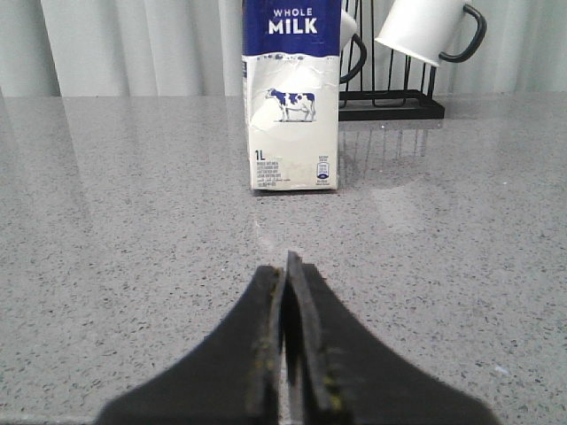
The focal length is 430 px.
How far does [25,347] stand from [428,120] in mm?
518

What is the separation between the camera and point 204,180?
408 millimetres

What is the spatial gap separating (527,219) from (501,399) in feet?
0.598

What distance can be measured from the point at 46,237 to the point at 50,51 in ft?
1.824

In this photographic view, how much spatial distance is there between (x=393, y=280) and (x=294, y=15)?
0.651 ft

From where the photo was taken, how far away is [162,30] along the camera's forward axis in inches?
28.01

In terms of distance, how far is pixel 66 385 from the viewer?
0.194m

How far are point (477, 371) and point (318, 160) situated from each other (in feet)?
0.663

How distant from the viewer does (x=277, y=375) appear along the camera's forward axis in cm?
7.7

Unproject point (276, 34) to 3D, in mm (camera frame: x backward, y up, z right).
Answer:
(-321, 117, -5)

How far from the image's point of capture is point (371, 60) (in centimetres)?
71.2

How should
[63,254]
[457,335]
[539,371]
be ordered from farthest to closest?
1. [63,254]
2. [457,335]
3. [539,371]

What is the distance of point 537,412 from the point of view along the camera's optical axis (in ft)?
0.577

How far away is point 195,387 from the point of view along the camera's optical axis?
62 mm

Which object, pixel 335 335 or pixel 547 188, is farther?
pixel 547 188

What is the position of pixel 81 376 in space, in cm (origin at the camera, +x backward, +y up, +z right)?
(-19.8, -8.3, -9.2)

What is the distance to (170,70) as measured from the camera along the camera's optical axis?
740 mm

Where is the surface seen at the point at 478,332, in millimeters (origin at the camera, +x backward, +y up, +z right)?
(-218, -70, 97)

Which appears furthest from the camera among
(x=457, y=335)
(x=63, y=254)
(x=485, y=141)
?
(x=485, y=141)

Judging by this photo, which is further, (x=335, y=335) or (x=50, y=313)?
(x=50, y=313)

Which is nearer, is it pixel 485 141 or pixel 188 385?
pixel 188 385

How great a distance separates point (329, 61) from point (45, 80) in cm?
63.5

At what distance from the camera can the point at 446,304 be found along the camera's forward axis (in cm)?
23.8
